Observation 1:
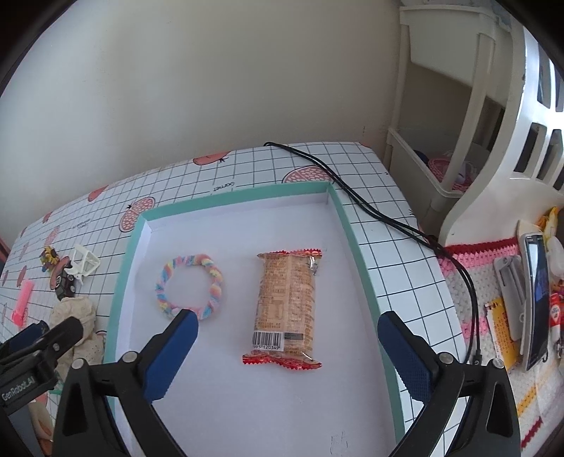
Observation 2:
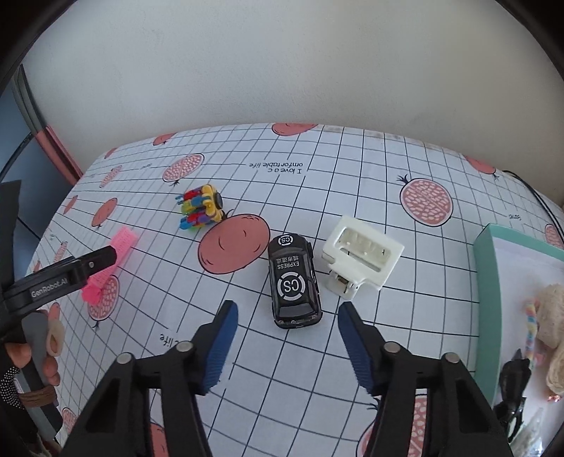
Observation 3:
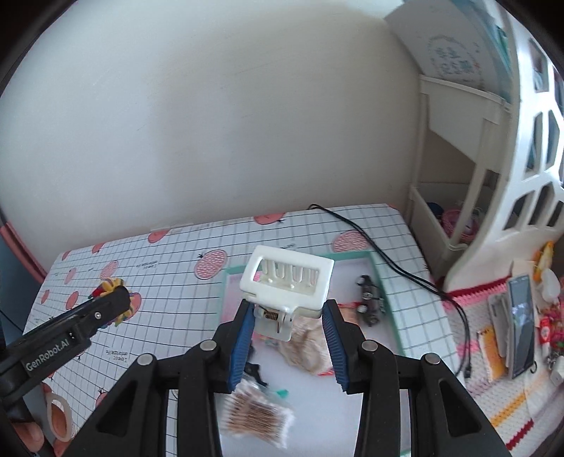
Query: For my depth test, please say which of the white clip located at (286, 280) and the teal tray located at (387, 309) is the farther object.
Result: the teal tray
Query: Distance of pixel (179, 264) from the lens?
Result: 0.388 m
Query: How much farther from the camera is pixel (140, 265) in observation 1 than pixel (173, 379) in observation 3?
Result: 0.141 m
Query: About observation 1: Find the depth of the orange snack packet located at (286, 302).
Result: 0.149 m
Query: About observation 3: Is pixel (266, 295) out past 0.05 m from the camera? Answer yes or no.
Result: yes
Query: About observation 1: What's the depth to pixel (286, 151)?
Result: 0.311 m
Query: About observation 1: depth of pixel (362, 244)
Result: 0.205 m
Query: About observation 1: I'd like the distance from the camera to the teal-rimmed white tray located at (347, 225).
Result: 0.185 m
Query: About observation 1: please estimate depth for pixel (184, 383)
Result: 0.136 m
